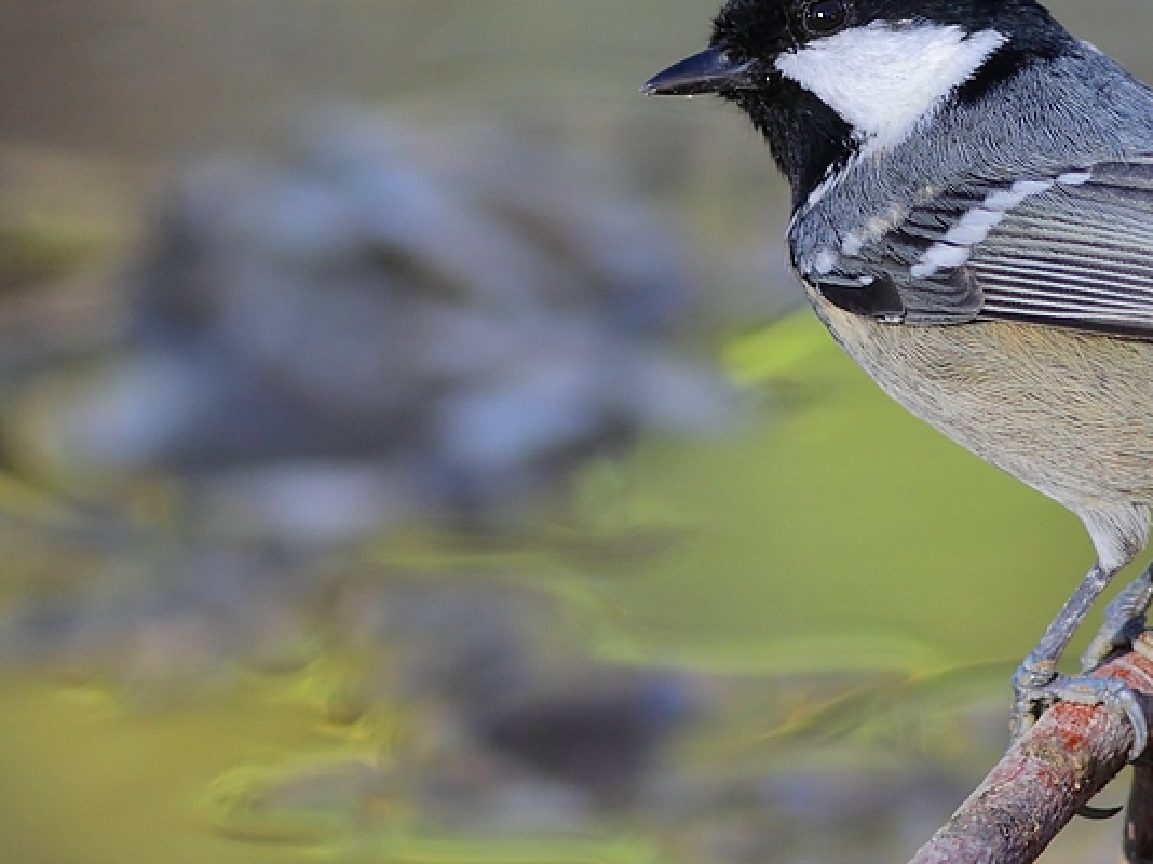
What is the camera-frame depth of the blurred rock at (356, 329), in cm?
292.9
